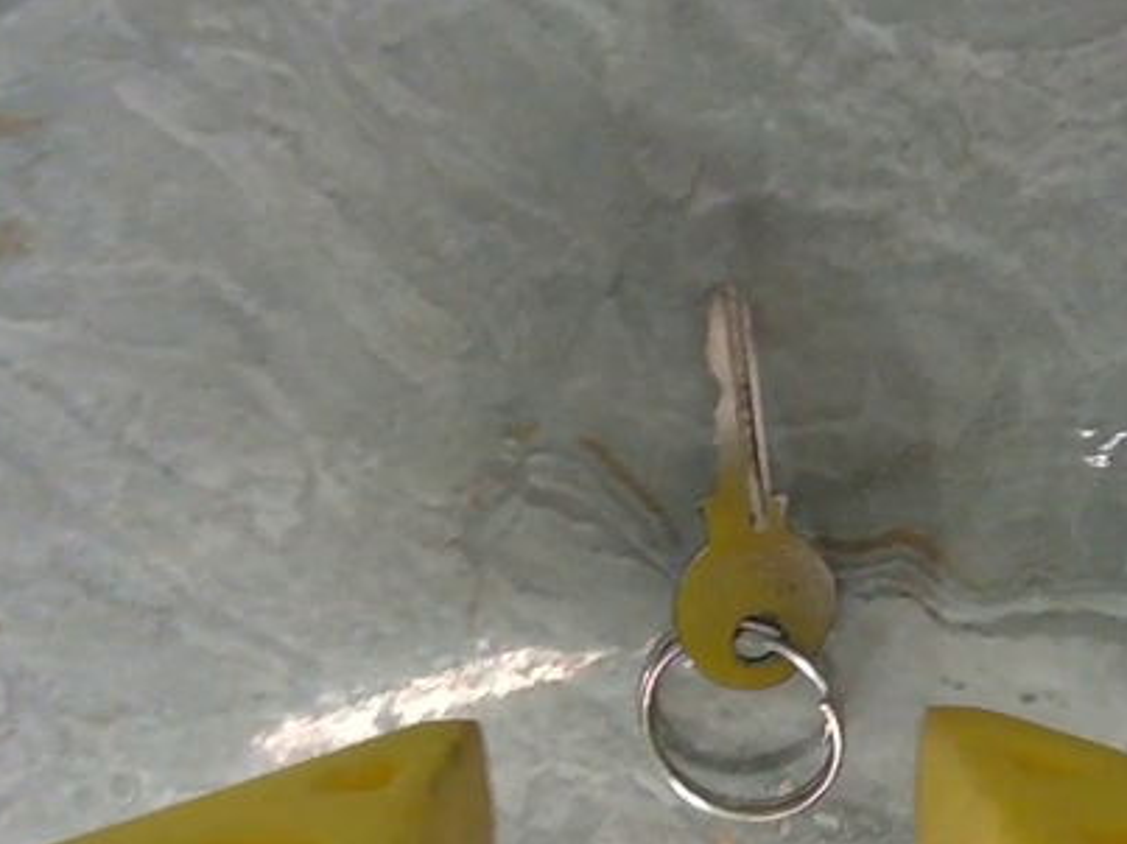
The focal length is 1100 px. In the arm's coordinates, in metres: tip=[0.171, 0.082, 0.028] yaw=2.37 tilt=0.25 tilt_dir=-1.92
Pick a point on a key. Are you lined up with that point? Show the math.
Key: pixel (742, 496)
Going straight down, the gripper lands at: (722, 674)
Gap right in the image ≈ 0.002 m
Gap up in the image ≈ 0.018 m
Image right, in the arm's axes = (cos(yaw), sin(yaw)) = (cos(2.37), sin(2.37)) = (-0.717, 0.697)
Image up, in the arm's axes = (-sin(yaw), cos(yaw)) = (-0.697, -0.717)
Move = gap right · image right + gap up · image up = 0.002 · (-0.717, 0.697) + 0.018 · (-0.697, -0.717) = (-0.014, -0.012) m
Goal = tip + move = (0.171, 0.082) + (-0.014, -0.012) = (0.157, 0.070) m
Distance to move = √((-0.014)² + (-0.012)²) = 0.018 m
Lined up (within 0.02 m)? 0.018 < 0.02, so yes
